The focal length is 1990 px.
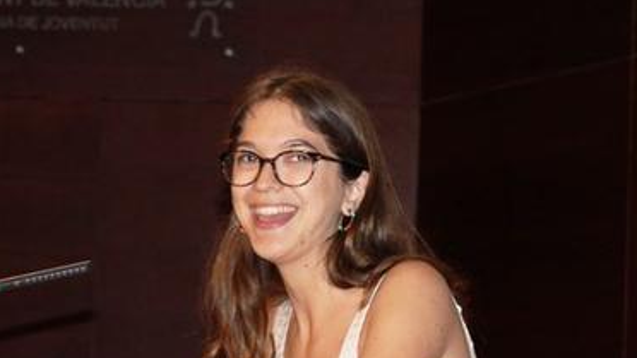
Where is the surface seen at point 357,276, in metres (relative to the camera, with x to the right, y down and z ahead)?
(0.05, 0.12, 2.45)

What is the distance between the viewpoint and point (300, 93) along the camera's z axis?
8.05ft

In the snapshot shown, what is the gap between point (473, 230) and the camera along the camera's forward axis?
6454 millimetres

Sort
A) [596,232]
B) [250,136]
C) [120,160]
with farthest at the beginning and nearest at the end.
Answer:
[120,160]
[596,232]
[250,136]

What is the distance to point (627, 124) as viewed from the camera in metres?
5.75

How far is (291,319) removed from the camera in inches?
103

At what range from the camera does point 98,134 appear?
688 cm

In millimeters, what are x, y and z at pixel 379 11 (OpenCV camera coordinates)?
(208, -577, 6914)

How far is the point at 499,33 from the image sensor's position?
640cm

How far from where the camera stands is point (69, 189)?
22.5 ft

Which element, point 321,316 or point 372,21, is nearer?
point 321,316

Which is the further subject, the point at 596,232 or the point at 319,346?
the point at 596,232

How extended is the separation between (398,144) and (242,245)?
4.21 m

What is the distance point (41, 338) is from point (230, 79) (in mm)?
1100

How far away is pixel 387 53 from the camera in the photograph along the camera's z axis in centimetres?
689

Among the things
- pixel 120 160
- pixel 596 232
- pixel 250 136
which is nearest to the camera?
pixel 250 136

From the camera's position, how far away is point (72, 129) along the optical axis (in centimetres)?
687

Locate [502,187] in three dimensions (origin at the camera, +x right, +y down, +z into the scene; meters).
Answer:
(0.58, 0.03, 6.32)

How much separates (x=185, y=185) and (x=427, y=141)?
0.84 meters

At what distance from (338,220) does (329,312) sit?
12 centimetres

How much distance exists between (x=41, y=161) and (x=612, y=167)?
210 centimetres

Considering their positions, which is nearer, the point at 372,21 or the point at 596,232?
the point at 596,232

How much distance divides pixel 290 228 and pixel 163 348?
14.5ft
